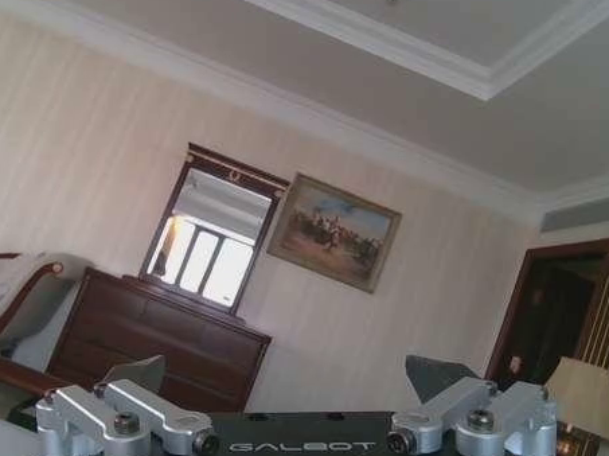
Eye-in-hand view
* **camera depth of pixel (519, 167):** 3.7 m
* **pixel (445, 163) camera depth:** 4.0 m
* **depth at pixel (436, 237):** 3.9 m
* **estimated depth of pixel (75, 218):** 3.5 m
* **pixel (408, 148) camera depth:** 3.9 m
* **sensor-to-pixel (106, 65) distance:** 3.7 m
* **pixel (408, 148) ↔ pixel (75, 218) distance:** 2.4 m
